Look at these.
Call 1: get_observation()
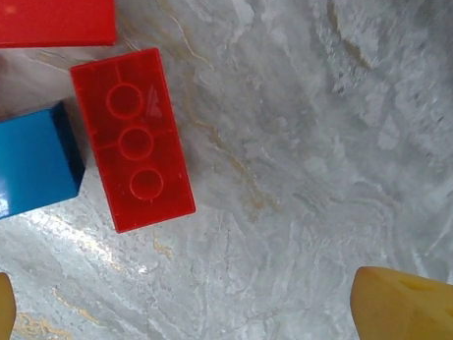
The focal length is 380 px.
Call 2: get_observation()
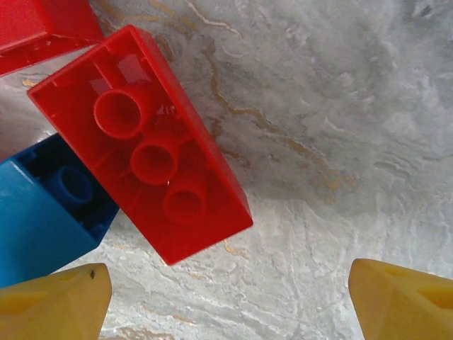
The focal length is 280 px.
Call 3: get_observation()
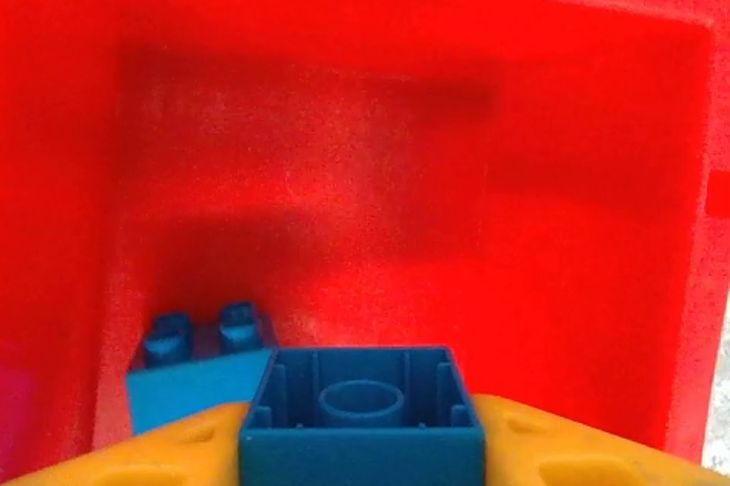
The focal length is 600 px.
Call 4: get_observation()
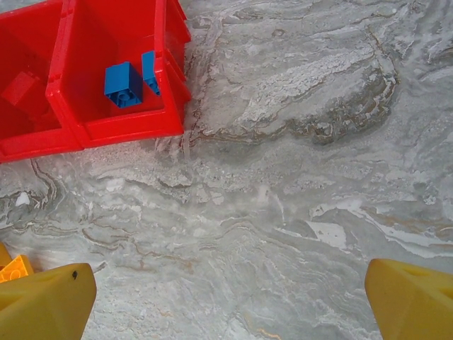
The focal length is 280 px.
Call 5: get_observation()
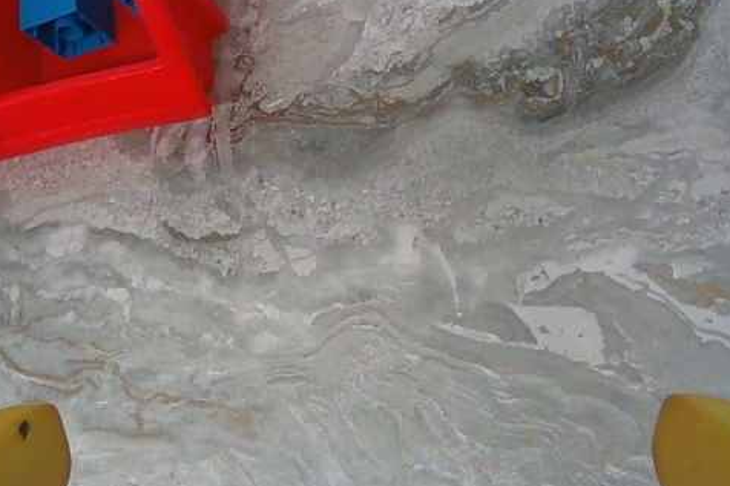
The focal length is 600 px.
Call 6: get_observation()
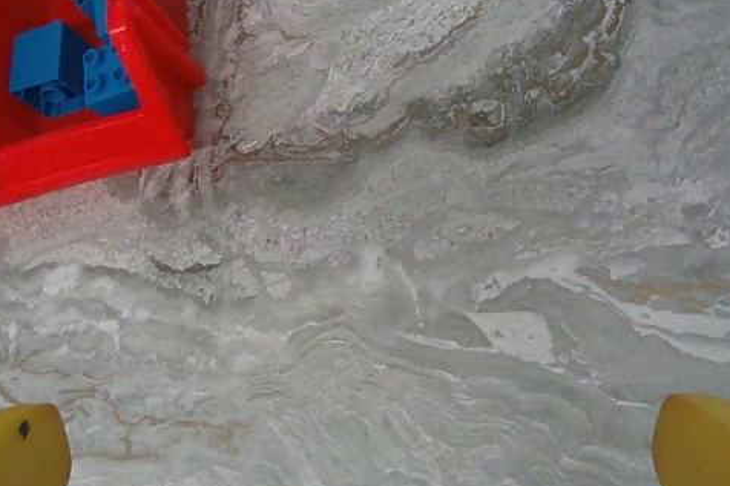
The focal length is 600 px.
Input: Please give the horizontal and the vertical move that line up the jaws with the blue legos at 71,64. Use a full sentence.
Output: Move the gripper 6.1 inches to the left and 0.1 inches up.
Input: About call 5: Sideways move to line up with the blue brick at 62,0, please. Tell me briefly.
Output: I'd say 5.5 inches to the left.
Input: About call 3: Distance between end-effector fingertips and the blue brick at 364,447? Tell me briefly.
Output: The blue brick at 364,447 is 0.6 inches away.
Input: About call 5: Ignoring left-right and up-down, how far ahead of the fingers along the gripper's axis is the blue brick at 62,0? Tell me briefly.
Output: 9.1 inches ahead.
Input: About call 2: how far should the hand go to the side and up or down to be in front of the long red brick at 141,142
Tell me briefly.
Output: Jog 1.0 inches to the left and 1.8 inches up.
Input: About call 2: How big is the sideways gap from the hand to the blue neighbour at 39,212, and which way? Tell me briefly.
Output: That's 1.9 inches to the left.
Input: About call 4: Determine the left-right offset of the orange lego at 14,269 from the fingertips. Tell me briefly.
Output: I'd say 9.0 inches to the left.
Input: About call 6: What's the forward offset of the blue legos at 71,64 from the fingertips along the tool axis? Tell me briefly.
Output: 10.2 inches forward.
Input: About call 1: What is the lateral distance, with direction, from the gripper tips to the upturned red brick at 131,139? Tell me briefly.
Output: Probably 0.7 inches to the left.
